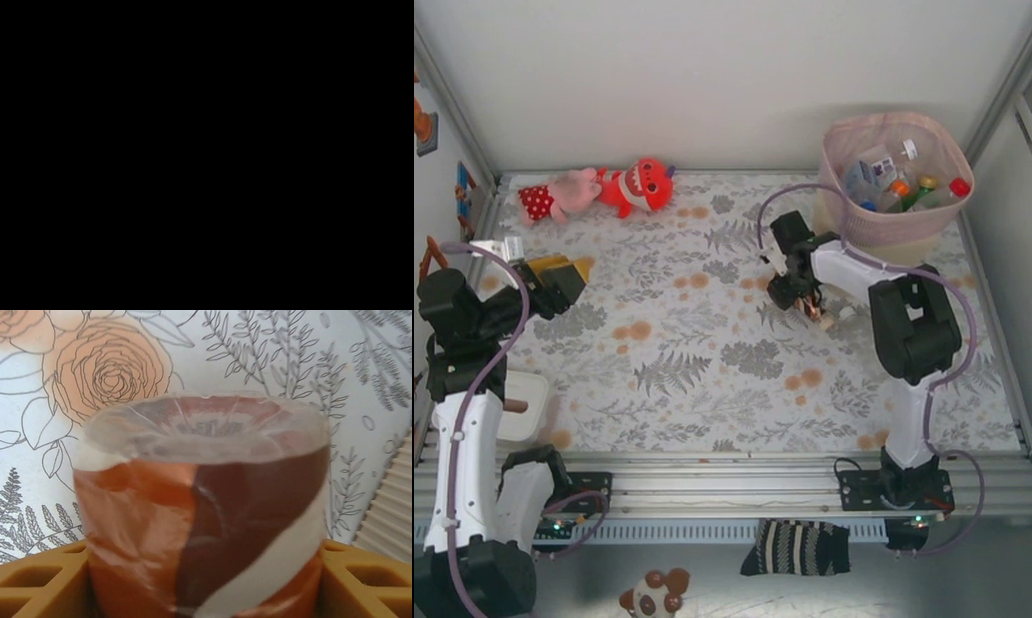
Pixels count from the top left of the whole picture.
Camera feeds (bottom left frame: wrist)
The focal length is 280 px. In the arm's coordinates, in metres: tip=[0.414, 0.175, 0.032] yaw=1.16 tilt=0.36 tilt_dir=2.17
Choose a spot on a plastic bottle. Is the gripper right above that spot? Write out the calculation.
Plastic bottle: pixel (201, 505)
Where the gripper would land: (194, 526)
Offset right in the picture: about -0.008 m, ignoring height (the point only appears right of the landing spot because of the viewpoint)
Offset up in the picture: about 0.030 m
Picture right, in the arm's axes = (cos(yaw), sin(yaw)) = (cos(1.16), sin(1.16)) = (0.399, 0.917)
Picture up, in the arm's axes = (-sin(yaw), cos(yaw)) = (-0.917, 0.399)
Move = offset right * picture right + offset up * picture up = -0.008 * (0.399, 0.917) + 0.030 * (-0.917, 0.399) = (-0.031, 0.005) m
Goal = tip + move = (0.414, 0.175) + (-0.031, 0.005) = (0.383, 0.180) m
Distance to move = sqrt((-0.031)^2 + 0.005^2) = 0.031 m
Lined up (within 0.02 m)? 0.031 >= 0.02, so no
